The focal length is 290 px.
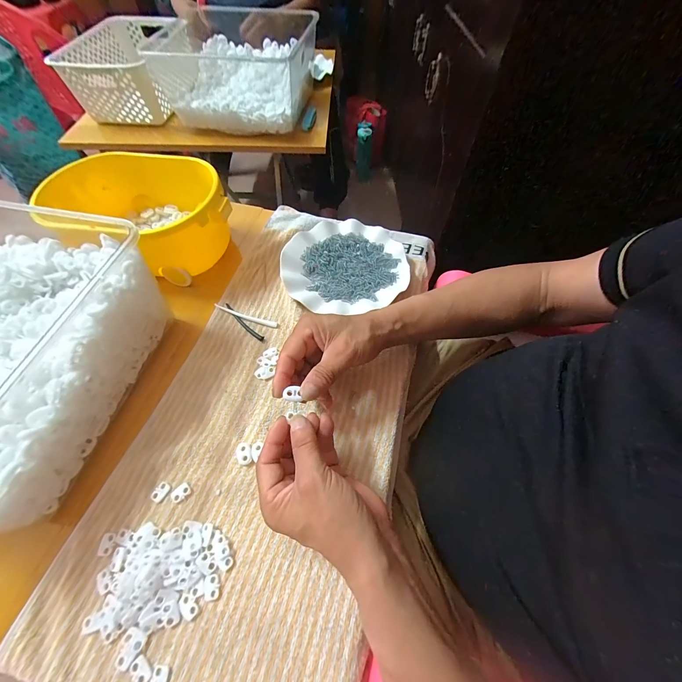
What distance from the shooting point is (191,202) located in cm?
49.0

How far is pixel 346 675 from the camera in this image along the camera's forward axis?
23.6 centimetres

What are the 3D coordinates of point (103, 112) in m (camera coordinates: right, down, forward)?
(-0.539, -0.520, 0.666)

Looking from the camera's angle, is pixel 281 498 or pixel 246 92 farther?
pixel 246 92

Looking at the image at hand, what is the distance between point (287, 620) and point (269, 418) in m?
0.178

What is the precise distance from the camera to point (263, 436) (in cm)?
32.8

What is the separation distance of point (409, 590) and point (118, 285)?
0.372m

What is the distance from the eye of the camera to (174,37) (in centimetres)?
72.2

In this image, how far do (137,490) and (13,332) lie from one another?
20.3 centimetres

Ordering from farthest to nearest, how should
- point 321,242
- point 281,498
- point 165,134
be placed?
1. point 165,134
2. point 321,242
3. point 281,498

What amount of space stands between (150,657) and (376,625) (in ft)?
0.647

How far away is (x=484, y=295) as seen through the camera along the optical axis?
0.348 meters

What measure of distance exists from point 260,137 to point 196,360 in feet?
1.812

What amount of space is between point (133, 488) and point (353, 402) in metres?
0.247

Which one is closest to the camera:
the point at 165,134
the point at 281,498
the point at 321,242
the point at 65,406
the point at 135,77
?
the point at 281,498

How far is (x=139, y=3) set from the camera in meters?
1.260

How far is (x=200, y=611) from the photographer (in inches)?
10.04

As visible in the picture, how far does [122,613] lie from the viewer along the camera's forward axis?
25.1 cm

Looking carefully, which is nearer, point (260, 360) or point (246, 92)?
point (260, 360)

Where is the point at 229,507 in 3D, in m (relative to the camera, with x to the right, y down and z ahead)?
(-0.112, 0.168, 0.295)

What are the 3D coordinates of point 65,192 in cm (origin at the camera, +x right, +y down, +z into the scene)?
(-39.9, -21.5, 42.4)

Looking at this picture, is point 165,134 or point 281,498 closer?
point 281,498

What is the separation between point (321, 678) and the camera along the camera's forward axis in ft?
0.772
